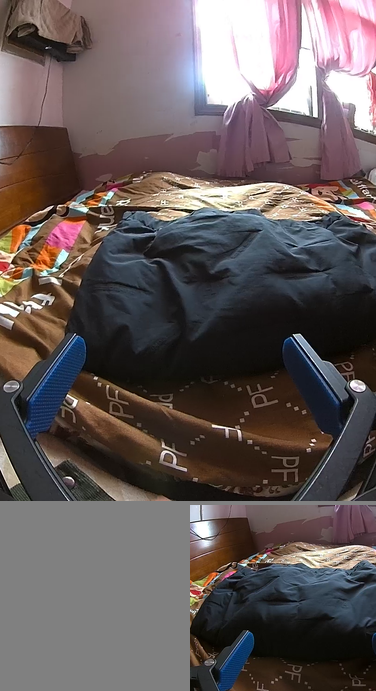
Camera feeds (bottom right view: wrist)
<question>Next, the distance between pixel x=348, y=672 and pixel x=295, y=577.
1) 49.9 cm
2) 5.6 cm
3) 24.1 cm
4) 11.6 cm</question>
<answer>3) 24.1 cm</answer>
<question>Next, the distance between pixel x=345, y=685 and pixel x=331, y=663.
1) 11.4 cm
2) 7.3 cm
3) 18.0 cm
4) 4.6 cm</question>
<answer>4) 4.6 cm</answer>
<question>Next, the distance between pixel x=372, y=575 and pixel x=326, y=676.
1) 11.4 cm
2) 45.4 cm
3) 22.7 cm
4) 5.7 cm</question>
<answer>3) 22.7 cm</answer>
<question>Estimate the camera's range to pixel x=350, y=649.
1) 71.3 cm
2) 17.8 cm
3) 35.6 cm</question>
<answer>2) 17.8 cm</answer>
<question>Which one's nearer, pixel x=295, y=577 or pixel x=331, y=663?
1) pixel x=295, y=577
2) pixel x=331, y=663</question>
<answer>2) pixel x=331, y=663</answer>
